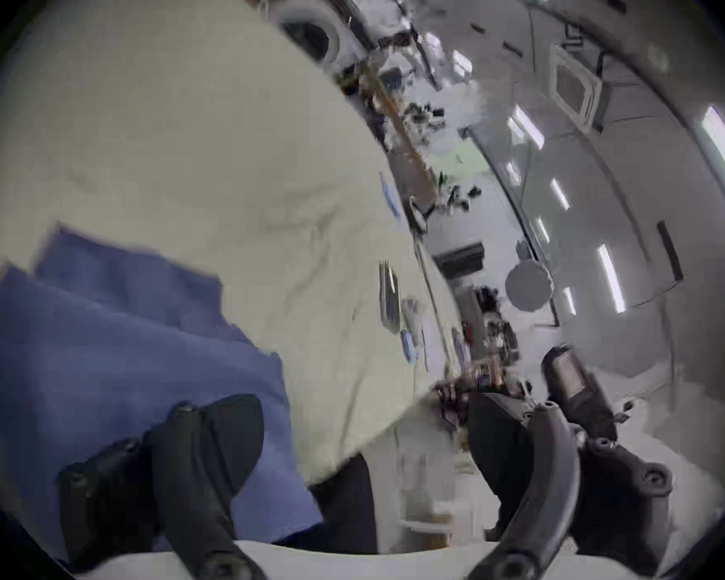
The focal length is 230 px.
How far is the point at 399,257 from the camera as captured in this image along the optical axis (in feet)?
2.428

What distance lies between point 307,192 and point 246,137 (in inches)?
5.12

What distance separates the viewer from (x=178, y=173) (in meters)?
0.149

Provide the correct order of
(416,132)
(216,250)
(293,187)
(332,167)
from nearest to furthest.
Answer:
(216,250)
(293,187)
(332,167)
(416,132)

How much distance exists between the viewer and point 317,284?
31.8cm

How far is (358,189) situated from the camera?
55.5cm

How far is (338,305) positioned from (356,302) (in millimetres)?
61

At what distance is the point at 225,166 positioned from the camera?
201 millimetres

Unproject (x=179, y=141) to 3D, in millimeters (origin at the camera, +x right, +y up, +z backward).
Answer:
(-174, 140, -147)

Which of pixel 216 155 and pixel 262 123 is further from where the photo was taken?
pixel 262 123

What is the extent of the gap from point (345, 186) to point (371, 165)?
353mm

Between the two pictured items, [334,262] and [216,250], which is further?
[334,262]

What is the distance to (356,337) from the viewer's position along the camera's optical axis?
0.379 metres

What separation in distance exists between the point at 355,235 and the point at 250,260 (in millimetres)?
283

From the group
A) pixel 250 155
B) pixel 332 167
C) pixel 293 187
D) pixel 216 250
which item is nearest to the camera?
pixel 216 250

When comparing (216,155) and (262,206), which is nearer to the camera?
(216,155)

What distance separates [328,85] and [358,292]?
2.370 ft

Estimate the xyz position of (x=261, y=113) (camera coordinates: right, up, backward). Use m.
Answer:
(-0.151, 0.262, -0.262)

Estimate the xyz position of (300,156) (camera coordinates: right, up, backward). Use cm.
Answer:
(-10.4, 22.5, -34.5)

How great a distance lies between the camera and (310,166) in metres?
0.367

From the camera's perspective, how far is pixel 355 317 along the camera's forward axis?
15.42 inches

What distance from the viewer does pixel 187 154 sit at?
15.7 cm

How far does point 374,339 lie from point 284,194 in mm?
294
